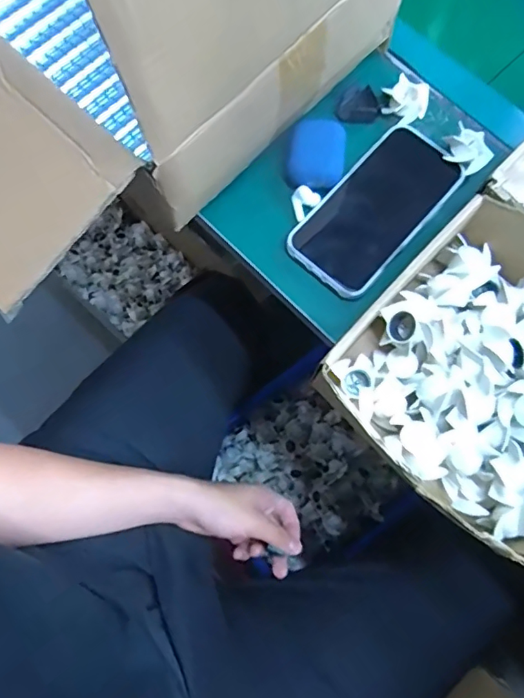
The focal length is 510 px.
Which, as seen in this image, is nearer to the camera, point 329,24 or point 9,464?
point 329,24

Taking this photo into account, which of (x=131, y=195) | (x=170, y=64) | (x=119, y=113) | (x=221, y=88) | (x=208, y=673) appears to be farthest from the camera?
(x=131, y=195)

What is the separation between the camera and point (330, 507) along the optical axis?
93.4 cm

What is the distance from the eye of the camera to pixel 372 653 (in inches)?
18.64

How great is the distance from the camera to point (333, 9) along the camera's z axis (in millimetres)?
363

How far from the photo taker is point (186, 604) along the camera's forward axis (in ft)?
1.637

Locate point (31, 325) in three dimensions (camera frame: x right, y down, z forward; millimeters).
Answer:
(-565, -58, 1245)

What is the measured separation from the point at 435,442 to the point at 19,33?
494 mm

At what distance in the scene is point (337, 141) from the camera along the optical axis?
45.9 cm

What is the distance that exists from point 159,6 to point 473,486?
36.5 cm

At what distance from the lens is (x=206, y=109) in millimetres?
335

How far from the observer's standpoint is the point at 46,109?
347 millimetres

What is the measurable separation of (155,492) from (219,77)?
0.368 m

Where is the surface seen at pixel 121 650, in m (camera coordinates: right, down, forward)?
(-0.107, 0.230, 0.387)

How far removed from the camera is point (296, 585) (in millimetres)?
552

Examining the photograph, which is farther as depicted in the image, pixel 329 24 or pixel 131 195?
pixel 131 195

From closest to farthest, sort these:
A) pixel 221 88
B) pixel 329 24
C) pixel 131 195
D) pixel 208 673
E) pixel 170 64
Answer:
1. pixel 170 64
2. pixel 221 88
3. pixel 329 24
4. pixel 208 673
5. pixel 131 195

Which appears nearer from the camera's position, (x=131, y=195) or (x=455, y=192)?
(x=455, y=192)

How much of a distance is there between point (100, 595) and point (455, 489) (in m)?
0.297

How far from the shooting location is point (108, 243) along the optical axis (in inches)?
44.20

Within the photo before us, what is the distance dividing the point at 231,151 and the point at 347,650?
46.0 centimetres

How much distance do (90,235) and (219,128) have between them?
841mm

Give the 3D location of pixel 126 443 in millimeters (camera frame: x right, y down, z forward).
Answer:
(-149, 104, 560)
